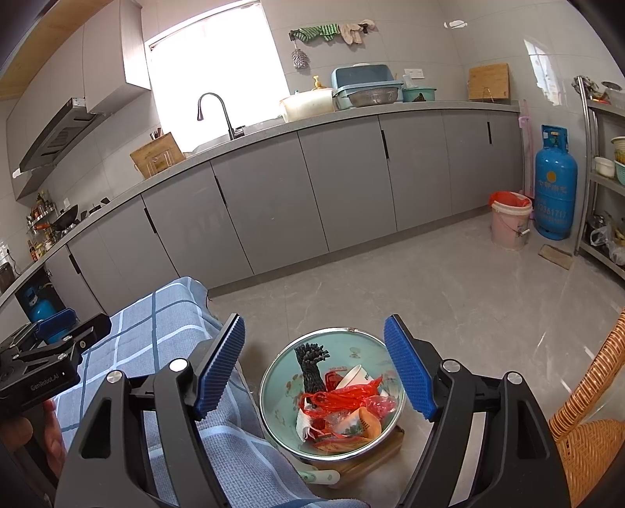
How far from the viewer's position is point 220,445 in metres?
0.17

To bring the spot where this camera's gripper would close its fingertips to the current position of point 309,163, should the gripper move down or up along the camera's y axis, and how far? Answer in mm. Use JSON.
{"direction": "up", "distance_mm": 471}

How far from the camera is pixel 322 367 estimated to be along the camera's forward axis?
1.421ft

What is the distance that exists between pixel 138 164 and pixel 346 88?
141.5 centimetres

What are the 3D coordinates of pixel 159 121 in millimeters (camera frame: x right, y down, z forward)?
(-1093, -965, 1253)

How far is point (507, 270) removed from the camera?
0.87 m

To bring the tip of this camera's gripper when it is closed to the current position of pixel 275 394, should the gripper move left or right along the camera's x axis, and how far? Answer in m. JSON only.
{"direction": "left", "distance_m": 0.063}

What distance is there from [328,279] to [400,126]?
0.87 meters

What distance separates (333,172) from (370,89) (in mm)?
519

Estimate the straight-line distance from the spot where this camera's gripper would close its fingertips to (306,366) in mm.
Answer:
278

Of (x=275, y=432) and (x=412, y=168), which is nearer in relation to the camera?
(x=275, y=432)

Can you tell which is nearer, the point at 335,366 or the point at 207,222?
the point at 335,366

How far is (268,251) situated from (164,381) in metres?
1.18

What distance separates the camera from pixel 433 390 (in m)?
0.07

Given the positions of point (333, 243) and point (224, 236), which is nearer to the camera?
point (224, 236)

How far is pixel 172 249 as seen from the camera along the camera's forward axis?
1135 millimetres

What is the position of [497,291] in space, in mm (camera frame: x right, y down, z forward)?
(789, 147, 801)

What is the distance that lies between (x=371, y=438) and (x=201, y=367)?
0.997ft

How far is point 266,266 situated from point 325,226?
1.242 feet

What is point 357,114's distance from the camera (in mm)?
971

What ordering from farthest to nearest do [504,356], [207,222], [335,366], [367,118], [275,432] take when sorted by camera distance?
1. [207,222]
2. [367,118]
3. [504,356]
4. [335,366]
5. [275,432]

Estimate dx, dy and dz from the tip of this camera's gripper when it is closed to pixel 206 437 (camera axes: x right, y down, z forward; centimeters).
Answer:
(-10.8, 14.5, 4.5)

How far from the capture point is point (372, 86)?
1.00m

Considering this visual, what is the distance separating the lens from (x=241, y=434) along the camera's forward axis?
20.3cm

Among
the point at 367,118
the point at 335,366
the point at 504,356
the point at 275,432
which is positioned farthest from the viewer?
the point at 367,118

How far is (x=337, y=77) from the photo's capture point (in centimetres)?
115.5

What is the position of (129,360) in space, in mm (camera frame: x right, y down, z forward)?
(-317, 177, 297)
